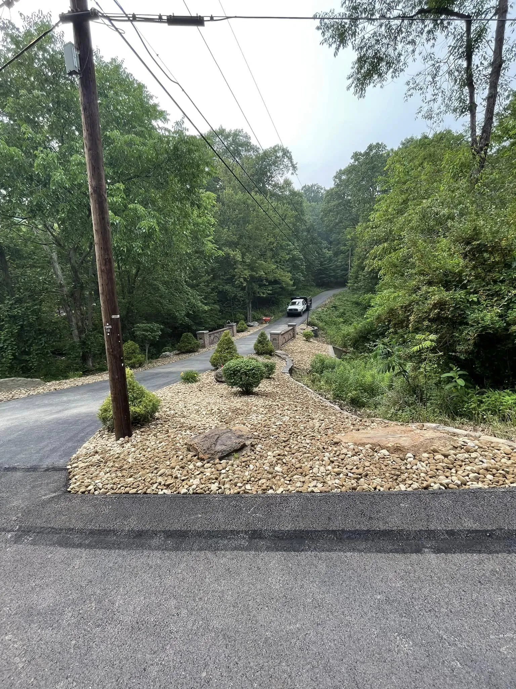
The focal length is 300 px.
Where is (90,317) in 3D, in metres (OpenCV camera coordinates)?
(-6.48, -1.03, 11.71)

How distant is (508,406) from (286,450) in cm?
274

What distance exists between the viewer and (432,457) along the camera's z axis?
2834mm

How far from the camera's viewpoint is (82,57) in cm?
314

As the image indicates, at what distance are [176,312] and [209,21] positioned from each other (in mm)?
10999

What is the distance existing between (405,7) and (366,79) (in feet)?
4.78

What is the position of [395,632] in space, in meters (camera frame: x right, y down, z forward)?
(0.67, 1.40, 1.47)

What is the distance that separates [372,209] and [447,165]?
52.5ft

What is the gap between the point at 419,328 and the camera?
15.2 feet

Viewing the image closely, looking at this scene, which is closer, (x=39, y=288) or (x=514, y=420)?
(x=514, y=420)

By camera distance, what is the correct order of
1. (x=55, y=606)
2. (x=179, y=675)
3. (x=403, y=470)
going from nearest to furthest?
1. (x=179, y=675)
2. (x=55, y=606)
3. (x=403, y=470)

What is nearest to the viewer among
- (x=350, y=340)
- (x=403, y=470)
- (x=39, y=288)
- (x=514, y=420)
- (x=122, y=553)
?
(x=122, y=553)

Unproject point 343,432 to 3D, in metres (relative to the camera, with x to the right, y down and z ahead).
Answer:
(1.03, 1.06, 3.65)

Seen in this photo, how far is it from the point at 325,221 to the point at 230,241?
64.8ft

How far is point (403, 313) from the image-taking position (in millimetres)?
4949

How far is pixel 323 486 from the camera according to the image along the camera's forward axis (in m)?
2.64

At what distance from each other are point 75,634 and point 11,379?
8.57m

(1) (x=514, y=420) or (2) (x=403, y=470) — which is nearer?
(2) (x=403, y=470)

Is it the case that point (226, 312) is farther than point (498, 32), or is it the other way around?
point (226, 312)

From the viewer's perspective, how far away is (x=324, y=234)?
41.2 metres

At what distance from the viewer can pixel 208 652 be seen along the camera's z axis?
144 centimetres

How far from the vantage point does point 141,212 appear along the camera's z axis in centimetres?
799

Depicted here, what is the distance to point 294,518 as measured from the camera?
2.30 meters
